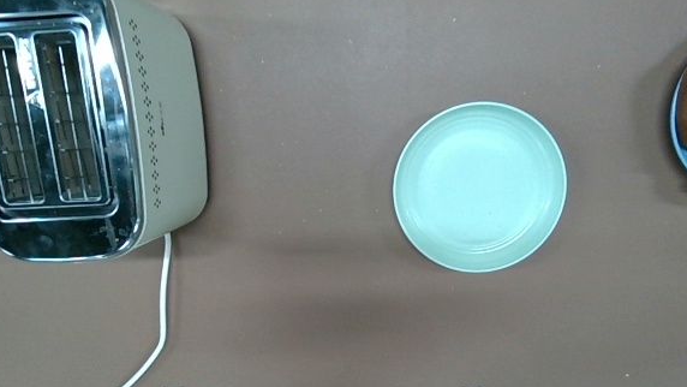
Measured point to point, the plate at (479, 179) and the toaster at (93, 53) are 0.413 m apart.
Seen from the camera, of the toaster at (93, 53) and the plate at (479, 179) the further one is the plate.
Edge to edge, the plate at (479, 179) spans 0.200 m.
